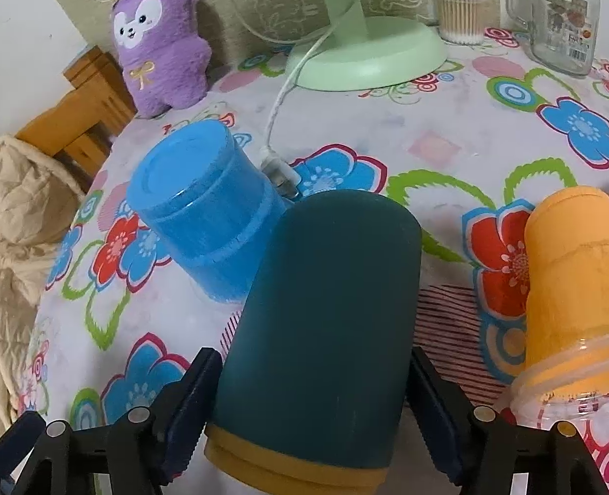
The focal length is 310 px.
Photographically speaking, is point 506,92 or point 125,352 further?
point 506,92

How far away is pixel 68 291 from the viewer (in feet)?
0.77

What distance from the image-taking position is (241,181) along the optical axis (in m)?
0.12

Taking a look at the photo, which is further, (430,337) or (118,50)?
(118,50)

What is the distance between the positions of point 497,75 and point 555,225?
214 millimetres

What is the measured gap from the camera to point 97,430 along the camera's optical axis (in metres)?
0.06

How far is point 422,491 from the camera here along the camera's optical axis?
0.09 m

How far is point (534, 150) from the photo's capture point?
158 mm

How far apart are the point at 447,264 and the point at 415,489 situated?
0.348ft

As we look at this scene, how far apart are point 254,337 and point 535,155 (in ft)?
0.67

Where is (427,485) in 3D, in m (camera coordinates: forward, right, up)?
(0.090, 0.051, -0.097)

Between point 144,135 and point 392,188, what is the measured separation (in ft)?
1.07

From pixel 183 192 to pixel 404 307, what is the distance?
8.7cm

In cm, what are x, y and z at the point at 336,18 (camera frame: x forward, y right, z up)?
(24.0, 2.9, 22.8)

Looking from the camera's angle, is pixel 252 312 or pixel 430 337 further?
pixel 430 337

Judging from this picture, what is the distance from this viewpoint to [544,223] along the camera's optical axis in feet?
0.30

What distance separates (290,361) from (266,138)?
0.662 ft

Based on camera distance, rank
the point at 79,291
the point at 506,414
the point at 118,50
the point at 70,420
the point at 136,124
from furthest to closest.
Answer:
the point at 136,124 → the point at 118,50 → the point at 79,291 → the point at 70,420 → the point at 506,414

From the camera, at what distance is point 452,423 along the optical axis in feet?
0.21

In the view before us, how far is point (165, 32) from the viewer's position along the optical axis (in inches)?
10.50

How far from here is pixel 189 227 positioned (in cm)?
11.7

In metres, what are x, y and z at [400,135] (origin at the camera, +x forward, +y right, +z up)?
(0.197, 0.066, 0.079)

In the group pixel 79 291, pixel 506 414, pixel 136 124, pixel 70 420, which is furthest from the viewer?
pixel 136 124
